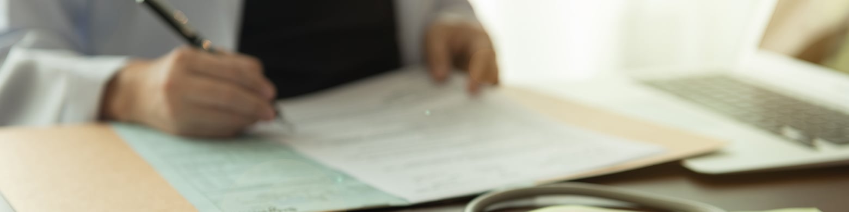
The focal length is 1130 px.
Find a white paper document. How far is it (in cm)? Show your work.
Position in the image: (441, 136)
Edge pixels: (268, 133), (662, 150)
Apparent size = sqrt((662 - 268)^2 + (150 - 133)^2) = 394 px
Real size ≈ 27.0 cm
Distance from the camera = focal length * real size / apparent size = 1130 * 27.0 / 394 = 77.4 cm
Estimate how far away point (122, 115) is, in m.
0.813
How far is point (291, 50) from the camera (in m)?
1.005
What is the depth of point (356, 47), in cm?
104.7
